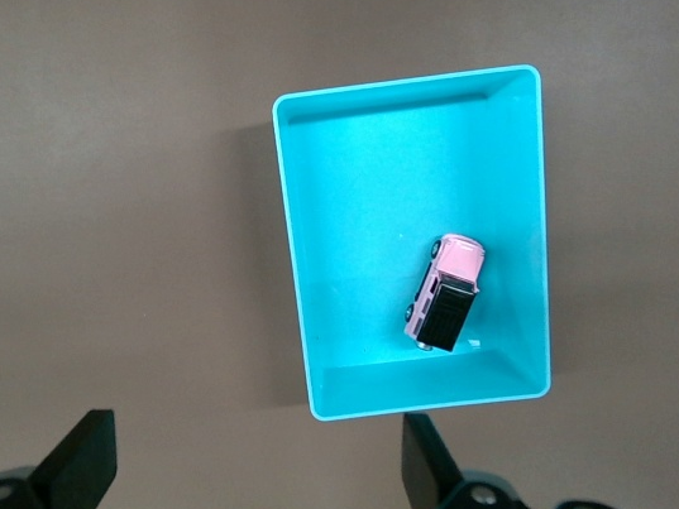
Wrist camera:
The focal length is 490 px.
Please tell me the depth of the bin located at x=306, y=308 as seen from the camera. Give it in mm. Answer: approx. 494 millimetres
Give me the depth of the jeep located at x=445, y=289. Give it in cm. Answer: approx. 49.9 centimetres
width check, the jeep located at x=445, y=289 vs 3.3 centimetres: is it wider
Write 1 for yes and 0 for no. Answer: 1
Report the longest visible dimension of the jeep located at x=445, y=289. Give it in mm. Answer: approx. 126 millimetres
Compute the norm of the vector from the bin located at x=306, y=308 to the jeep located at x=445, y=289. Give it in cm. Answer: approx. 14.3 centimetres
